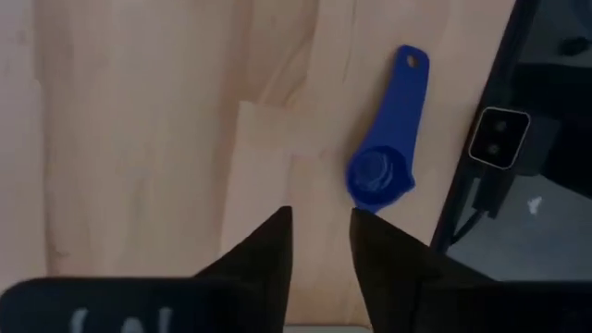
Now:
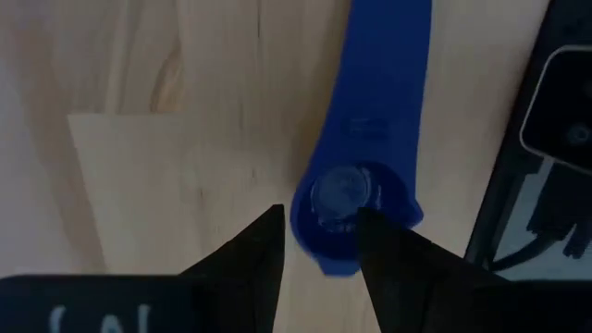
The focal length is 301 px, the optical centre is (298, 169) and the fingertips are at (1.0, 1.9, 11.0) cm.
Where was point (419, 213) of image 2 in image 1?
[413, 183]
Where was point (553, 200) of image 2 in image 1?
[485, 187]
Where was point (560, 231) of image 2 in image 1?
[487, 205]
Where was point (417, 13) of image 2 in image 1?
[422, 80]
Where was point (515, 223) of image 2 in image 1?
[466, 204]
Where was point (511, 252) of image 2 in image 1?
[463, 224]
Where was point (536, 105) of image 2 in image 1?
[477, 134]
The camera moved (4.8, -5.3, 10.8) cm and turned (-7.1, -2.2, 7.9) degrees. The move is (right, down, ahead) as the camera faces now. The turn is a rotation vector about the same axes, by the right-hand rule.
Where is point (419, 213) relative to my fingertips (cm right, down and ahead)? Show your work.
Same point in image 1: (413, 183)
Lens distortion: small
Corrected for the turn = (413, 183) rotated by (7.1, 2.2, -7.9) degrees = (425, 129)
Parallax in y = 129 - 213 = -84 px
Pixels from centre = 129 - 169 = -40 px
Depth = (focal length * move down - pixels from centre * move ahead) / parallax = (301 * (-5.3) - (-40) * 10.8) / (-84) = (-1595.3 - (-432)) / (-84) = -1163.3 / (-84) = 13.8 cm
Right of the camera = (x - centre x) * depth / focal length = (419 - 298) * 13.8 / 301 = 5.5 cm
Down from the camera = (y - centre y) * depth / focal length = (213 - 169) * 13.8 / 301 = 2.0 cm
Offset = (right, down, depth) - fingertips = (5.5, 2.0, 13.8) - (1.0, 1.9, 11.0) = (4.5, 0.1, 2.8) cm
Between the fingers? no
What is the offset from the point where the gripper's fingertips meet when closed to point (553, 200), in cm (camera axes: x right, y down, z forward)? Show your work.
Same point in image 1: (485, 187)
Lens distortion: small
Corrected for the turn = (485, 187) rotated by (7.1, 2.2, -7.9) degrees = (501, 122)
Parallax in y = 122 - 200 = -78 px
Pixels from centre = 122 - 169 = -47 px
Depth = (focal length * move down - pixels from centre * move ahead) / parallax = (301 * (-5.3) - (-47) * 10.8) / (-78) = (-1595.3 - (-507.6)) / (-78) = -1087.7 / (-78) = 13.9 cm
Right of the camera ≈ 12.0 cm
Down from the camera ≈ 1.5 cm
Offset = (right, down, depth) - fingertips = (12.0, 1.5, 13.9) - (1.0, 1.9, 11.0) = (11.0, -0.4, 2.9) cm
Between the fingers? no
